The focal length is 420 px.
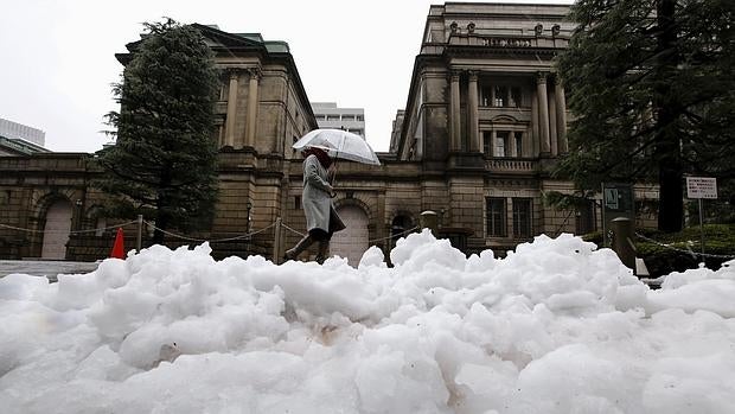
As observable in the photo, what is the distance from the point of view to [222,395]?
1.96m

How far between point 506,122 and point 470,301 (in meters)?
26.0

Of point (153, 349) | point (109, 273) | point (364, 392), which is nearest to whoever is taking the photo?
point (364, 392)

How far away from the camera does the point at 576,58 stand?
13.5 metres

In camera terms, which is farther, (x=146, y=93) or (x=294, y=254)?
(x=146, y=93)

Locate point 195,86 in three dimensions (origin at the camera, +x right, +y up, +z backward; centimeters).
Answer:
(-811, 569, -1952)

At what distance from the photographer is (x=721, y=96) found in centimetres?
1075

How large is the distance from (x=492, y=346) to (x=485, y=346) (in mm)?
43

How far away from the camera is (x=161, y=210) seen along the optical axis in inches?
699

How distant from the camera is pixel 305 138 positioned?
288 inches

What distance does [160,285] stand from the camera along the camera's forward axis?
2.74m

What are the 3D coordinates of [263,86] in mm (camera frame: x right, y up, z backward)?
(-6587, 7679, -26359)

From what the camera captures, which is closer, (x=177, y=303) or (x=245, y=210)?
(x=177, y=303)

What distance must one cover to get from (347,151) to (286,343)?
195 inches

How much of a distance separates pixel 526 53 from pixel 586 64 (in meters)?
14.7

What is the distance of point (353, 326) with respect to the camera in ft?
9.19

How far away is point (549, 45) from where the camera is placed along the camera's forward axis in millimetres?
26297

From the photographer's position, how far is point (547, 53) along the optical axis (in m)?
26.1

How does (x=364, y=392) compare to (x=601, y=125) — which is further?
(x=601, y=125)

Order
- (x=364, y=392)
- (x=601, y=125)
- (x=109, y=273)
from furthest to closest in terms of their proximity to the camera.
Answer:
1. (x=601, y=125)
2. (x=109, y=273)
3. (x=364, y=392)

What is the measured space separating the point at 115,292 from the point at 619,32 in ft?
46.9

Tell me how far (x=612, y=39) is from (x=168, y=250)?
13653 mm

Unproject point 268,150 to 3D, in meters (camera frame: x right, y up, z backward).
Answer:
(-6.10, 3.51, -25.59)
